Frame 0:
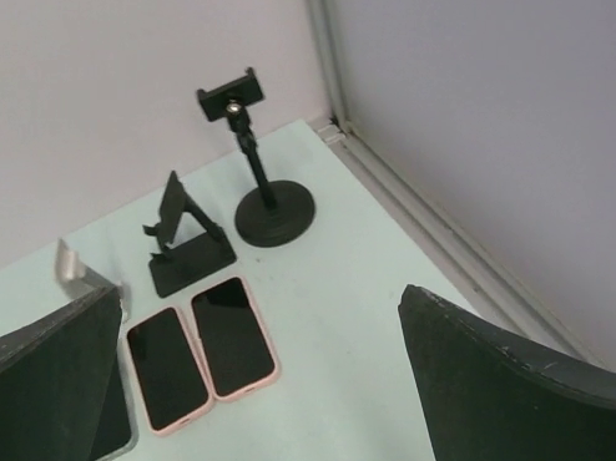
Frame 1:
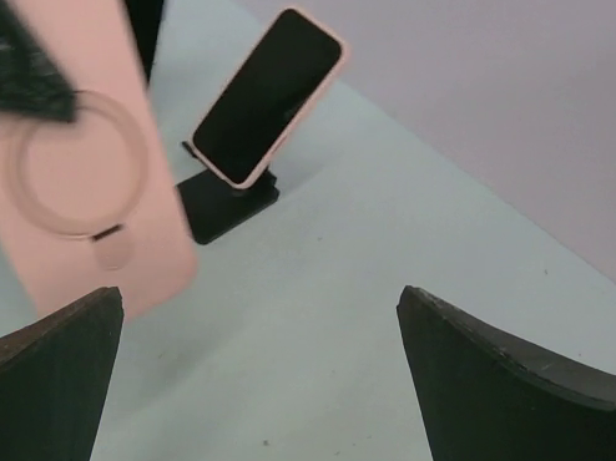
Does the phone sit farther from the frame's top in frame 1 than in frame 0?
No

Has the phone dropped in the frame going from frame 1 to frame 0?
Yes

